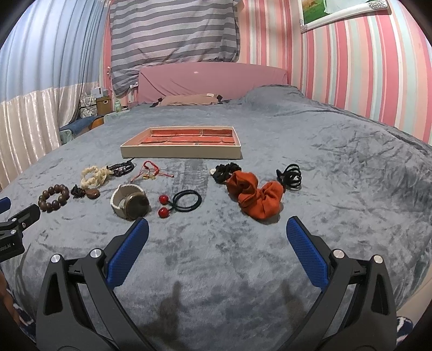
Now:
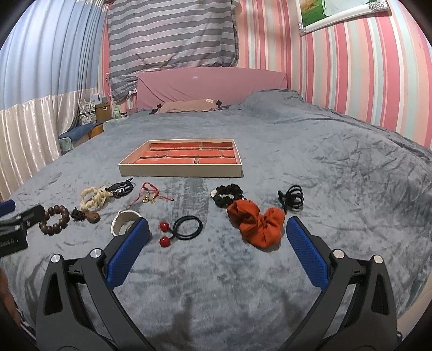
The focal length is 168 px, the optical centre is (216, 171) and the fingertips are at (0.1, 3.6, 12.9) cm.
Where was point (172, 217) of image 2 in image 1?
[172, 192]
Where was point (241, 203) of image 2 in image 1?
[240, 173]
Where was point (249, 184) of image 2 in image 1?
[248, 165]
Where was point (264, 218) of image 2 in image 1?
[262, 191]
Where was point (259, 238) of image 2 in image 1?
[258, 209]
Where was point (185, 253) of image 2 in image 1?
[183, 223]
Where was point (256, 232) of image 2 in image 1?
[255, 203]
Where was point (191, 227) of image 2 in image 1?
[190, 200]
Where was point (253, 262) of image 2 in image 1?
[252, 233]
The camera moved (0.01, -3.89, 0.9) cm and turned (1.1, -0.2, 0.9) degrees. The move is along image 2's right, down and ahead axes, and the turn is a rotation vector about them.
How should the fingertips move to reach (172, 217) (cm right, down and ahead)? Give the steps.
Match in image 1: (172, 192)
Lens distortion: too large to triangulate
Estimated depth ~ 28.4 cm
Right of the camera ~ -7.7 cm
Down from the camera ~ 8.2 cm
From the fingertips = (right, down, depth) - fingertips = (-7.7, 8.2, 28.4) - (0.1, 3.6, 12.9) = (-7.8, 4.6, 15.5) cm
Would the fingertips close on that exact spot? no
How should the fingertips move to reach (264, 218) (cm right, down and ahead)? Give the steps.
Match in image 1: (262, 191)
Lens distortion: too large to triangulate
Estimated depth ~ 24.6 cm
Right of the camera ~ 7.5 cm
Down from the camera ~ 7.3 cm
From the fingertips = (right, down, depth) - fingertips = (7.5, 7.3, 24.6) - (0.1, 3.6, 12.9) = (7.4, 3.7, 11.7) cm
Would the fingertips close on that exact spot? no
